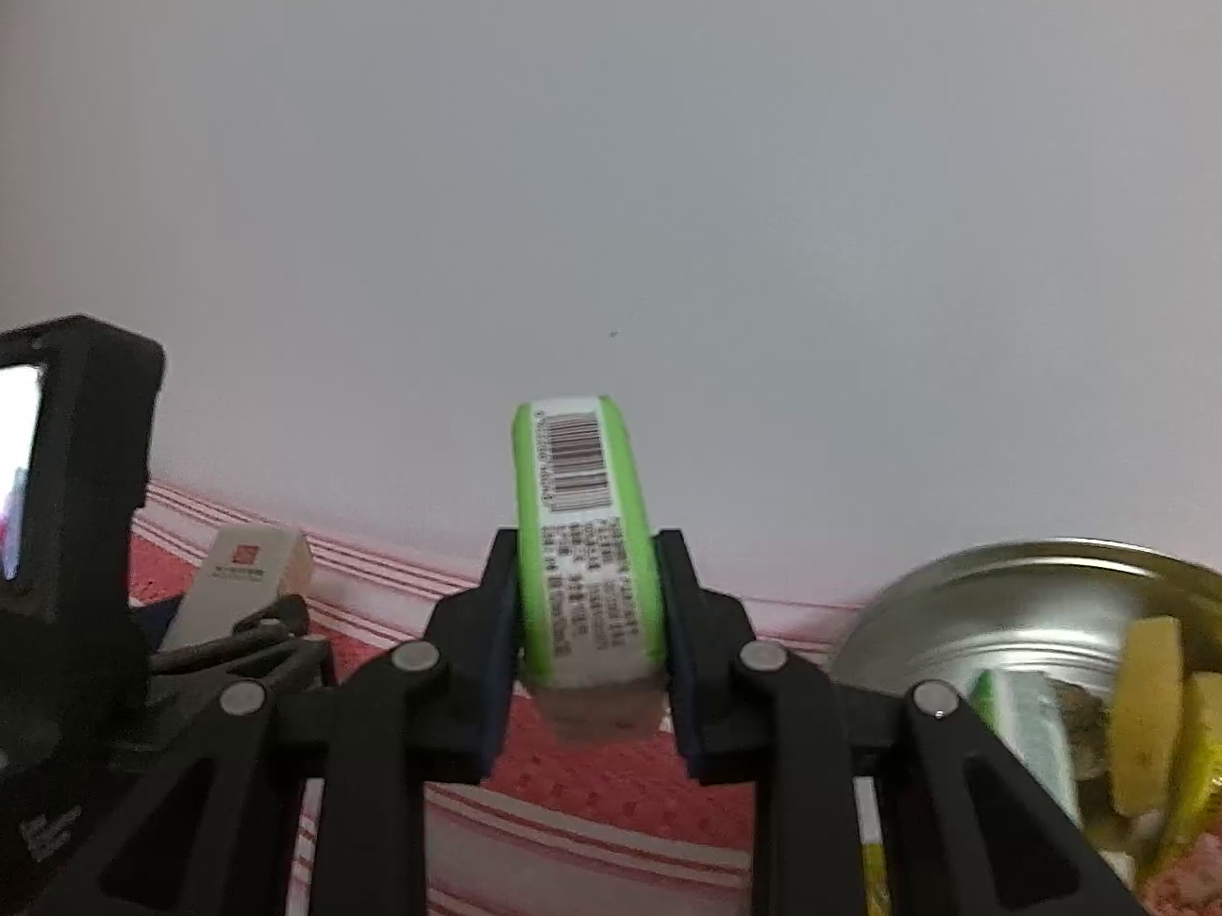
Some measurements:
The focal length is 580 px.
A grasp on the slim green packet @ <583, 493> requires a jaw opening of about 0.025 m.
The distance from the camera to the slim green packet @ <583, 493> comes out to 0.113 m.
